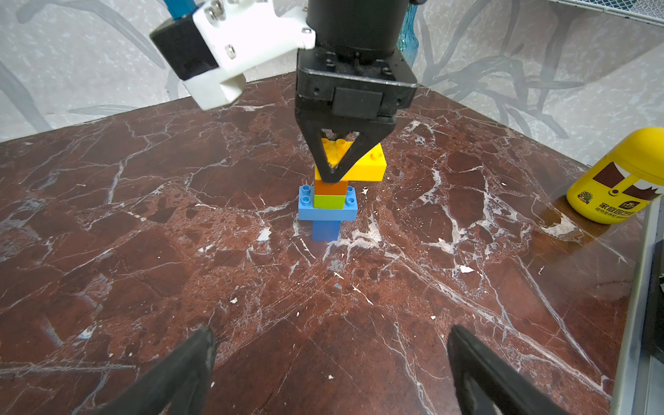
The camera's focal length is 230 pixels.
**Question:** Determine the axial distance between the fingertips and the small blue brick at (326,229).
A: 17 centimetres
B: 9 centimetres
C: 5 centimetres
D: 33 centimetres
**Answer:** A: 17 centimetres

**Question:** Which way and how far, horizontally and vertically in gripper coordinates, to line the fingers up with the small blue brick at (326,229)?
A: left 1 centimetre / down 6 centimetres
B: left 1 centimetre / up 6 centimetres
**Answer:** A: left 1 centimetre / down 6 centimetres

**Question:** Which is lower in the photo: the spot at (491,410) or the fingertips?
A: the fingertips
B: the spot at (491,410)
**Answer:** B: the spot at (491,410)

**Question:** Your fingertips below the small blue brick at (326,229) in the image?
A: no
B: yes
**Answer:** B: yes

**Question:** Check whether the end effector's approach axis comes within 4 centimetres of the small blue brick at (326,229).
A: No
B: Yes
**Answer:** A: No

